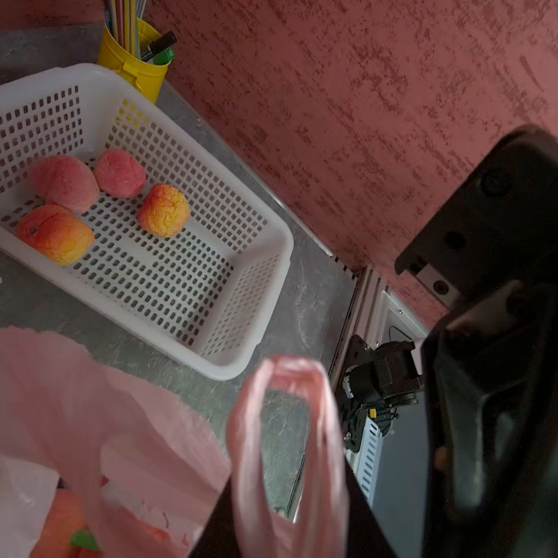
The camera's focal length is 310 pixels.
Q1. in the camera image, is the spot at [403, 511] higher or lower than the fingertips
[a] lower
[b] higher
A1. [a] lower

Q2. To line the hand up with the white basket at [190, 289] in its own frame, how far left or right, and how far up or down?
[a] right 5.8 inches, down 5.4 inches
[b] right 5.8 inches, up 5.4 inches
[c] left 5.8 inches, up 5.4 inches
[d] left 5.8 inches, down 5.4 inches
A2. [d] left 5.8 inches, down 5.4 inches

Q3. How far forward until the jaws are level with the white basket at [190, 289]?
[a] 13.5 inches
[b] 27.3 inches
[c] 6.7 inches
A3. [a] 13.5 inches

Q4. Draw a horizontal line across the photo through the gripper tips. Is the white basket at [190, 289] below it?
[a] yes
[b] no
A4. [b] no

